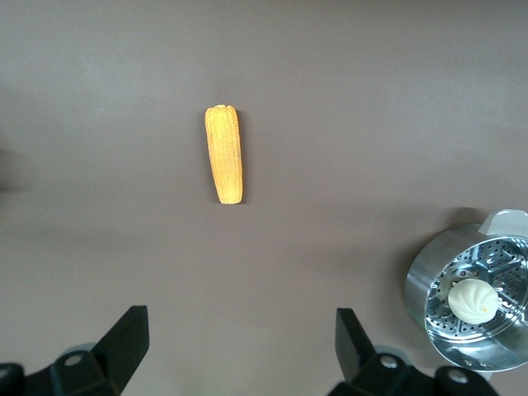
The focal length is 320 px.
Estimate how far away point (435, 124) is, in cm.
52.4
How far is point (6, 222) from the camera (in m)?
0.557
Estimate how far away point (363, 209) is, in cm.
55.4
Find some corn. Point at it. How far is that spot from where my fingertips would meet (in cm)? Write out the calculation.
Where the fingertips would meet: at (245, 315), depth ≈ 16.4 cm
Corn: at (220, 117), depth ≈ 47.6 cm
Forward = object depth − fingertip depth = 47.6 − 16.4 = 31.2 cm
Right of the fingertips ≈ -5.7 cm
Down from the fingertips ≈ -18.2 cm
Straight-line distance = √(forward² + right² + down²) = √(31.2² + (-5.7)² + (-18.2)²) = 36.6 cm
